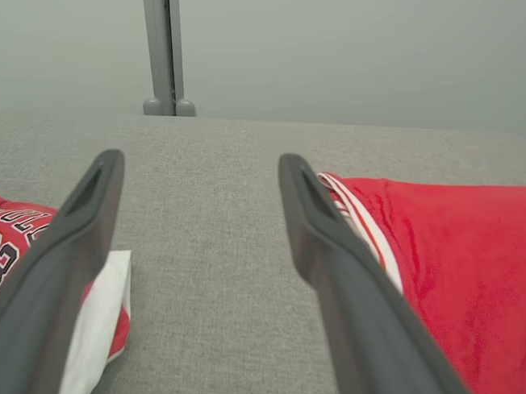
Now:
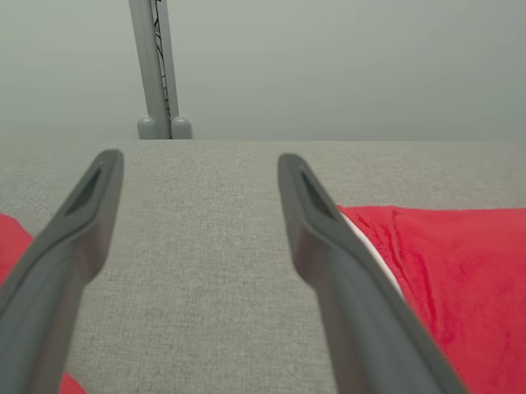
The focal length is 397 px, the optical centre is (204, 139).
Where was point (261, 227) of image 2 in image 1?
[264, 193]
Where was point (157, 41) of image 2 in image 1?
[167, 23]
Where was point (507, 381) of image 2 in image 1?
[479, 324]
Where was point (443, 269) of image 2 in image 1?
[428, 232]
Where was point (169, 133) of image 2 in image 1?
[173, 111]
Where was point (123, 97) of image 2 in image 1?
[130, 77]
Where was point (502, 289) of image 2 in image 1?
[479, 250]
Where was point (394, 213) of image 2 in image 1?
[386, 185]
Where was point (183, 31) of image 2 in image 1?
[193, 15]
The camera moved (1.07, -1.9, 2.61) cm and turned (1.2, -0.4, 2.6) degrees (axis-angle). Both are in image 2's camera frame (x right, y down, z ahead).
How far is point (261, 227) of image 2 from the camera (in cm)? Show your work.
Same point in image 1: (264, 193)
Lens distortion: small
Without the rotation = (264, 193) rotated by (-1.2, 0.4, -2.6) degrees = (270, 199)
Parallax in y = 199 - 227 = -28 px
Pixels from centre = 199 - 139 = 60 px
Depth = (focal length · move down - pixels from centre · move ahead) / parallax = (397 · (-1.9) - 60 · 2.61) / (-28) = (-754.3 - 156.6) / (-28) = -910.9 / (-28) = 32.5 cm
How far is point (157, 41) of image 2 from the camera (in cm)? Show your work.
Same point in image 1: (167, 23)
Lens distortion: small
Without the rotation = (167, 23) rotated by (-1.2, 0.4, -2.6) degrees = (165, 34)
Parallax in x = 165 - 157 = 8 px, too small to triangulate
Depth ≈ 71.5 cm
